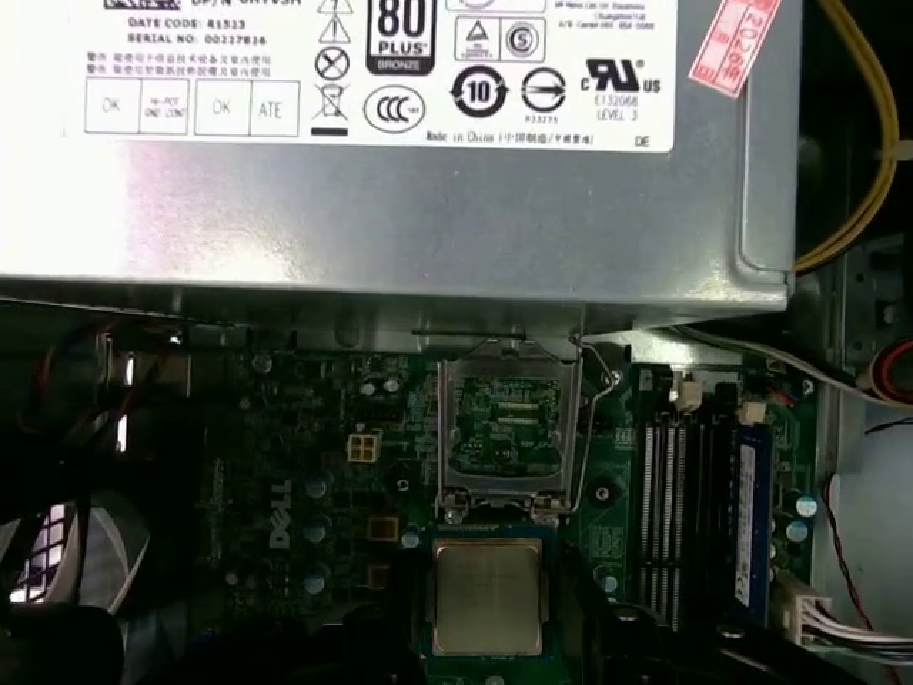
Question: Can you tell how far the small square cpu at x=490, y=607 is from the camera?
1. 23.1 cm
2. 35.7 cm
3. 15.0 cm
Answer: 3. 15.0 cm

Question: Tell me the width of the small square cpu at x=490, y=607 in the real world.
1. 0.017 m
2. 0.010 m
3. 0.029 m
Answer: 3. 0.029 m

